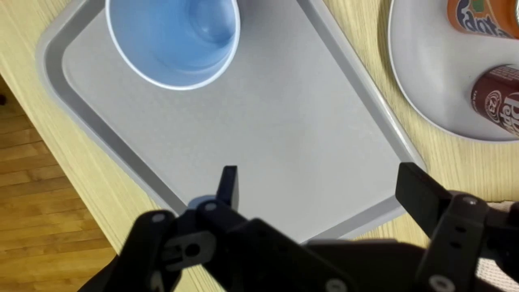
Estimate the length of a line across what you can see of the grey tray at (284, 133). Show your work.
Actual size ≈ 36.9 cm
Edges: (76, 121), (397, 121)
Size in pixels = 397 - 76 = 321 px
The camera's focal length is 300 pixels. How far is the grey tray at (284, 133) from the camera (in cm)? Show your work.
Distance from the camera = focal length * actual size / size in pixels = 300 * 36.9 / 321 = 34.5 cm
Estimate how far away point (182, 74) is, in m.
0.236
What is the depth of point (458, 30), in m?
0.285
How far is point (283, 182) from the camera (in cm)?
38.0
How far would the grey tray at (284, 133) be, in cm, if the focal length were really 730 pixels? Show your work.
Distance from the camera = focal length * actual size / size in pixels = 730 * 36.9 / 321 = 83.9 cm
